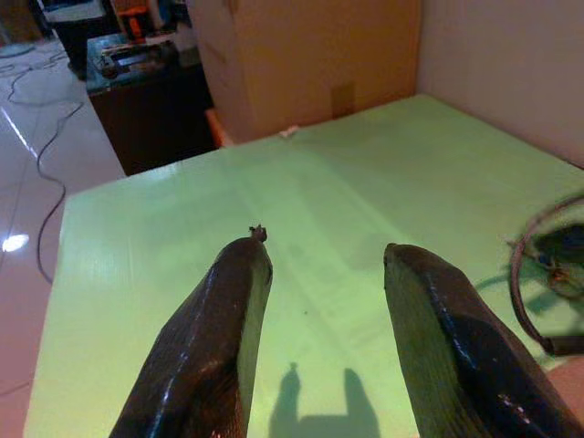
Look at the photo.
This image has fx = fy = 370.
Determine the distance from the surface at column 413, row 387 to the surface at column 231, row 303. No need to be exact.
2 in

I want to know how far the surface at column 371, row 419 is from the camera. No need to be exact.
10 in

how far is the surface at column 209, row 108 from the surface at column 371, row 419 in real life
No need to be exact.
32 in

